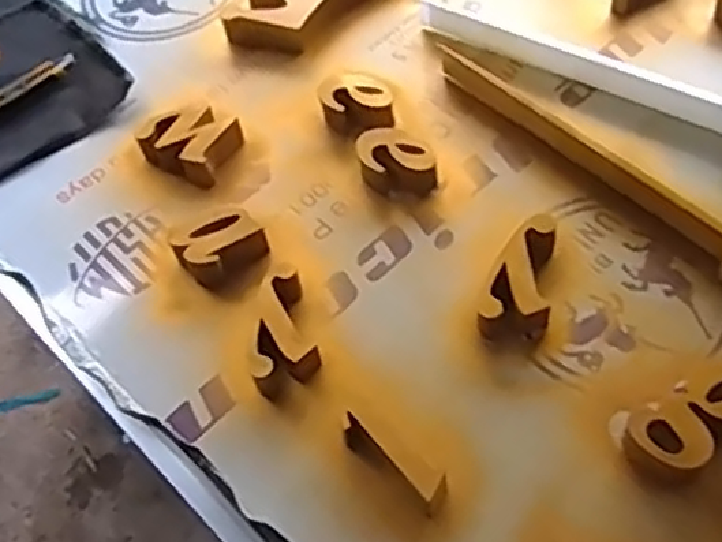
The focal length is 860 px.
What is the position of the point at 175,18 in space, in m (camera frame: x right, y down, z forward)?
(-0.268, -0.365, 1.247)

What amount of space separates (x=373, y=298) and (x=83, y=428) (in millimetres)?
1090

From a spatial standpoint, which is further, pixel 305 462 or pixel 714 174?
pixel 714 174

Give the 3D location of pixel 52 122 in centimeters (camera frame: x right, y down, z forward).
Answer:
(-39.5, -19.1, 111.5)

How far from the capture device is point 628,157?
972mm

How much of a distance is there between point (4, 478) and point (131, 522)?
29.8 cm

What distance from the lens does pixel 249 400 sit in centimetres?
86.5

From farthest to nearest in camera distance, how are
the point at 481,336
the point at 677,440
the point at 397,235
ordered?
1. the point at 397,235
2. the point at 481,336
3. the point at 677,440

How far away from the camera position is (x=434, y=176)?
3.196 feet

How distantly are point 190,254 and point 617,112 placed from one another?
1.746 feet

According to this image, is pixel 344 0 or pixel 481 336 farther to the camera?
pixel 344 0

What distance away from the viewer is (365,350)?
34.54 inches

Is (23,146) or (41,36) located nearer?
(23,146)

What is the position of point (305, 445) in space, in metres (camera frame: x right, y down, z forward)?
(-0.053, 0.168, 0.829)

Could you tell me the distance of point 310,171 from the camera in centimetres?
103.6

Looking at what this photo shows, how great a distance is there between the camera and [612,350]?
85.5 centimetres

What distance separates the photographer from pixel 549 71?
3.509 feet

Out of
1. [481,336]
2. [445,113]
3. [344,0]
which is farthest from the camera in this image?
[344,0]

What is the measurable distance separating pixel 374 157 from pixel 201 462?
388mm

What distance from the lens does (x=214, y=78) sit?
1.16 metres

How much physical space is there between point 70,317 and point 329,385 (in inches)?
12.05

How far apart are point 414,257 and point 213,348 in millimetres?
237

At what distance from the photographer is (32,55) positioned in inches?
47.38
